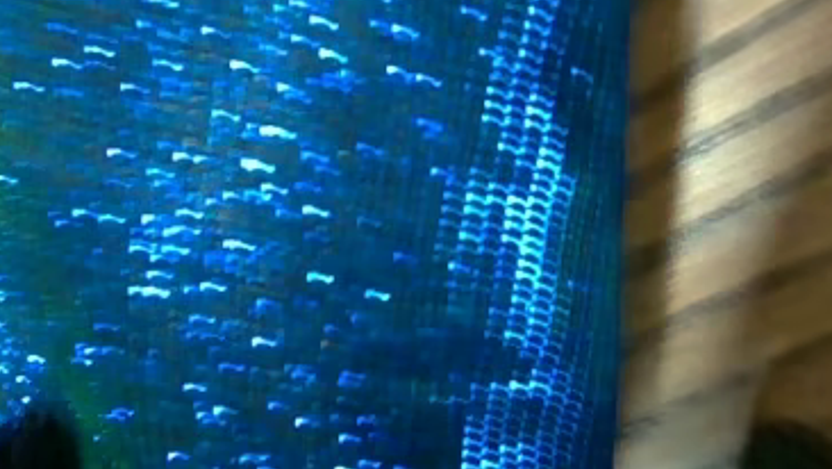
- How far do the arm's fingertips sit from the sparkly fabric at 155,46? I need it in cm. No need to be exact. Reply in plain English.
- The sparkly fabric sits 6 centimetres from the gripper's fingertips.
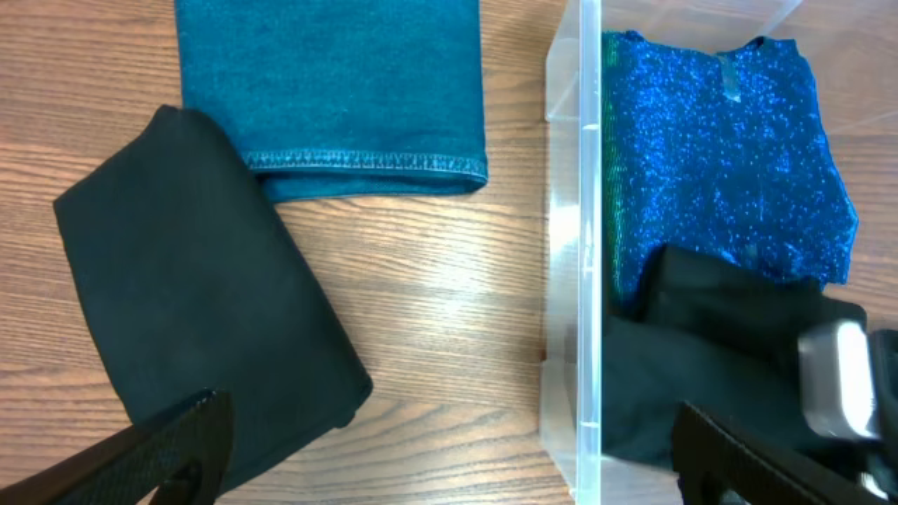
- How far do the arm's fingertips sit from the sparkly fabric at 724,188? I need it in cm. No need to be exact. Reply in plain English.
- The sparkly fabric sits 35 centimetres from the gripper's fingertips.
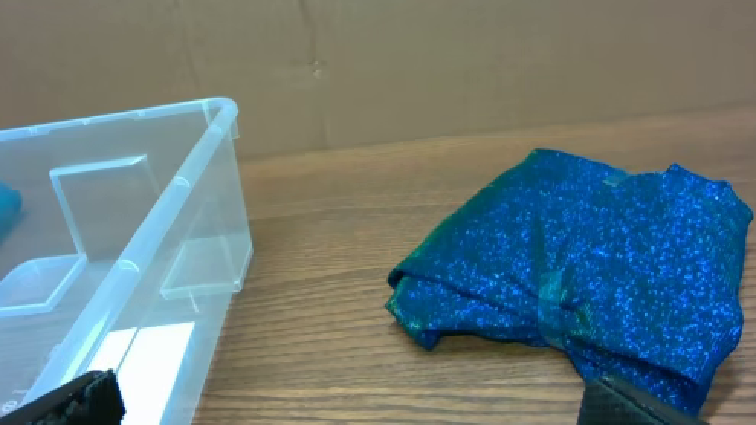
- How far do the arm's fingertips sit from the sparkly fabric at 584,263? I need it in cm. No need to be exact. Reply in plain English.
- The sparkly fabric sits 27 centimetres from the gripper's fingertips.
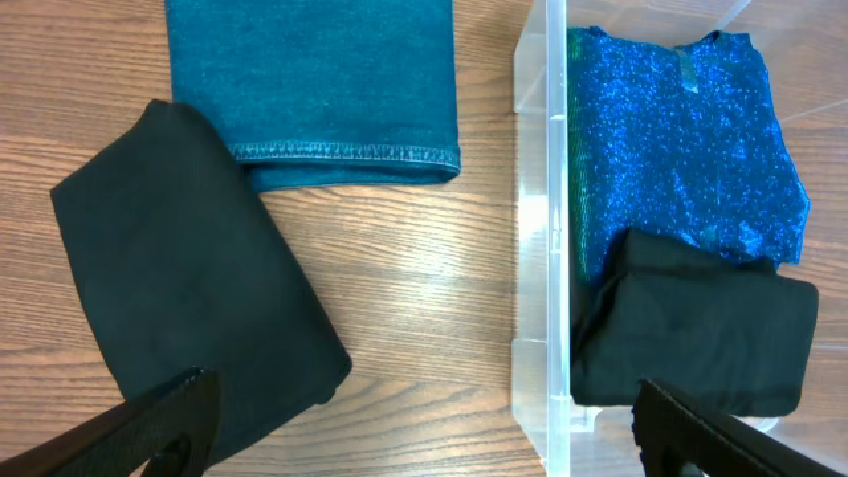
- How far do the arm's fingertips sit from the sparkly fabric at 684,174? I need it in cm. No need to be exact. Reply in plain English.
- The sparkly fabric at 684,174 sits 35 centimetres from the gripper's fingertips.
